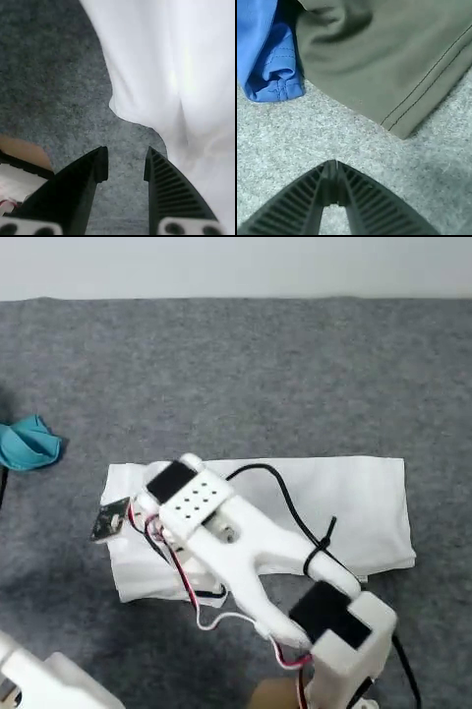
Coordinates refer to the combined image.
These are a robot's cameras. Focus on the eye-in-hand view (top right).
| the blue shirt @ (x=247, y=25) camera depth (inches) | 9 |
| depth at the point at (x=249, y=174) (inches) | 9 |
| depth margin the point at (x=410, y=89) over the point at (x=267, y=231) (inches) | 4 |
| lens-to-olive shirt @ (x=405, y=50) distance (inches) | 8 |
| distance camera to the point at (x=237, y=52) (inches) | 9 |
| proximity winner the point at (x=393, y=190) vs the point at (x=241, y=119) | point at (x=393, y=190) |
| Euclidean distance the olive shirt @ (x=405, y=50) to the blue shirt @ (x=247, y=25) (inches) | 5 |
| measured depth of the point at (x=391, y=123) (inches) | 8 |
